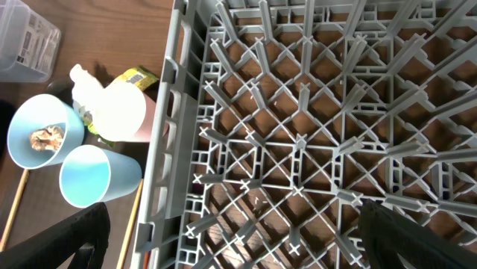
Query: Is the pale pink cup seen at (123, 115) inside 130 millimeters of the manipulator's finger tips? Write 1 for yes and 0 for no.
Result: 0
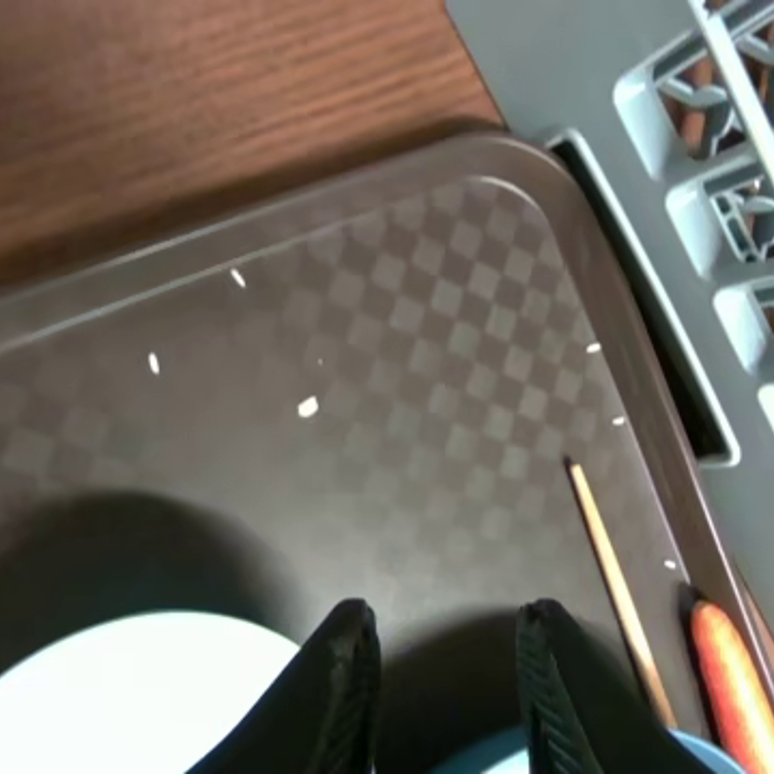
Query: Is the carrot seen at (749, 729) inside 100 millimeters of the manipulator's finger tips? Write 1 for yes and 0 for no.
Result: 0
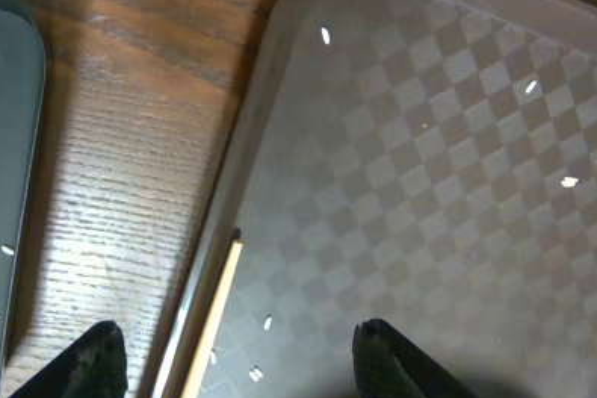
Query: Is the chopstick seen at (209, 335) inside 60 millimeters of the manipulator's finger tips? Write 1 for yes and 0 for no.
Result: 0
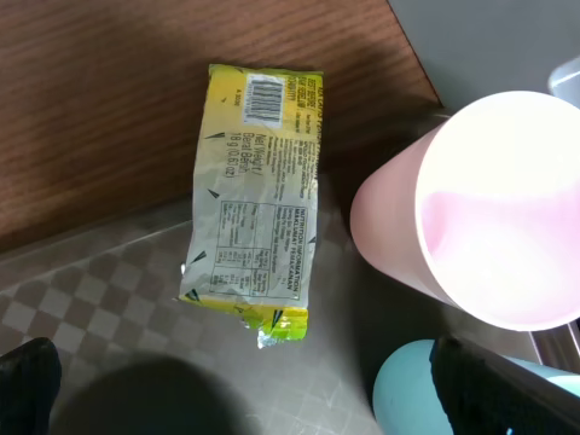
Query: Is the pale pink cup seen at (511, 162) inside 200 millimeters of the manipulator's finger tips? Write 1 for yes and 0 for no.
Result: 1
